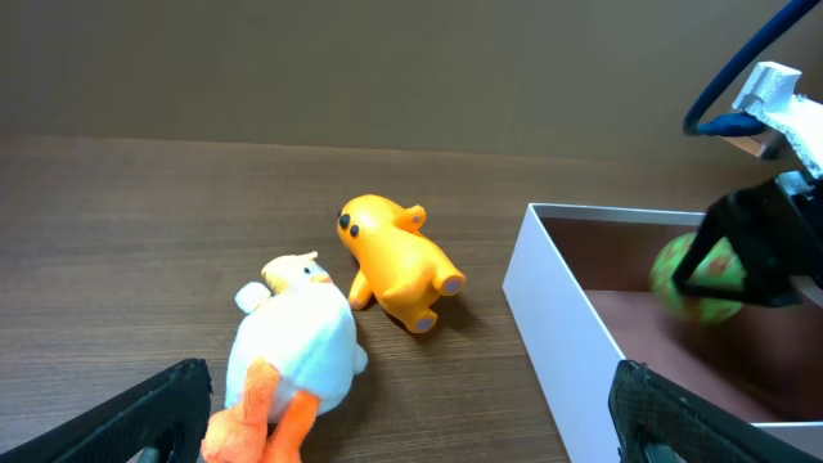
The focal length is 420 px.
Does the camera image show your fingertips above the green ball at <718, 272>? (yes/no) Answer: no
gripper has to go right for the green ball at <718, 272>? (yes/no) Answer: yes
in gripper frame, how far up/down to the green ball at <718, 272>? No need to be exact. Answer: 8 centimeters down
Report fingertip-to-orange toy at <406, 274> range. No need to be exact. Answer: 21 centimeters
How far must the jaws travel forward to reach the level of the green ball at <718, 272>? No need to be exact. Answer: 17 centimeters
